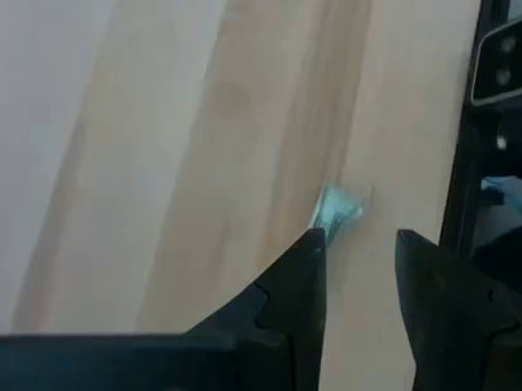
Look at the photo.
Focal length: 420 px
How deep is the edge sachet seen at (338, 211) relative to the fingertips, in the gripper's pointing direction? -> Approx. 9.2 centimeters.
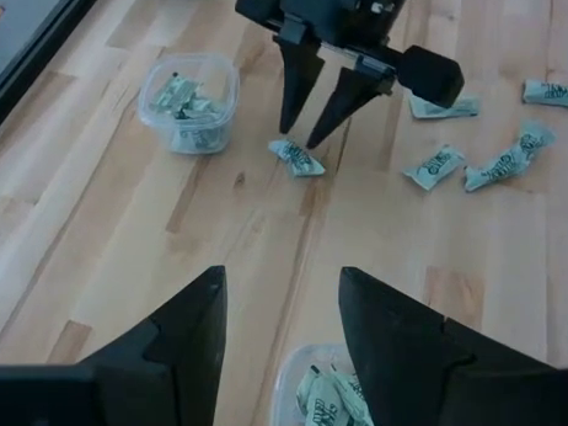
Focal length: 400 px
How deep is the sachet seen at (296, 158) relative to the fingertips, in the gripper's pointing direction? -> Approx. 26.7 centimeters.
